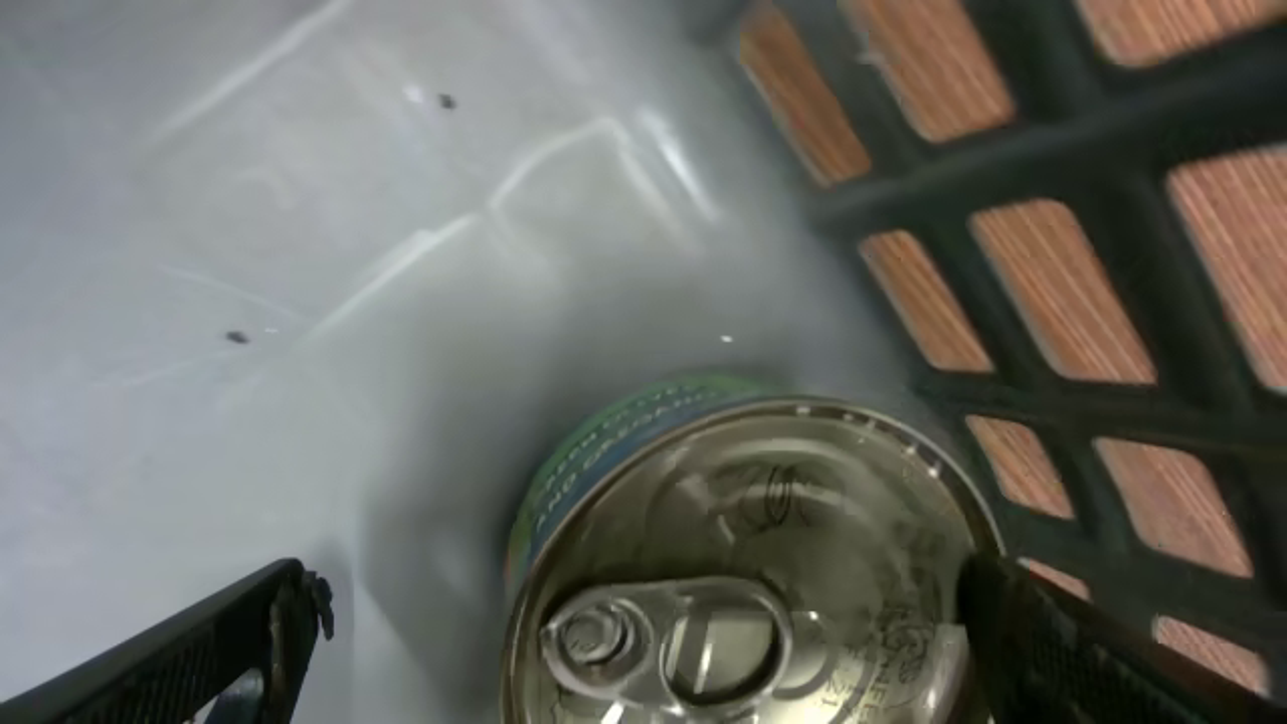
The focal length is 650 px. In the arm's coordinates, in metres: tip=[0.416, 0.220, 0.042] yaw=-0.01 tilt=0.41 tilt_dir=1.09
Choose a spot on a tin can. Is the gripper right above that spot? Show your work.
Tin can: pixel (753, 525)
Going straight down, the gripper lands at: (637, 594)
Error right in the picture: about 0.014 m
Error up in the picture: about 0.012 m
Picture right, in the arm's axes = (cos(yaw), sin(yaw)) = (cos(-0.01), sin(-0.01)) = (1.000, -0.010)
Picture up, in the arm's axes = (-sin(yaw), cos(yaw)) = (0.010, 1.000)
Move = error right * picture right + error up * picture up = 0.014 * (1.000, -0.010) + 0.012 * (0.010, 1.000) = (0.014, 0.012) m
New position = tip + move = (0.416, 0.220) + (0.014, 0.012) = (0.430, 0.232) m
Length of the move = sqrt(0.014^2 + 0.012^2) = 0.018 m
Lined up (within 0.02 m)? 0.018 < 0.02, so yes
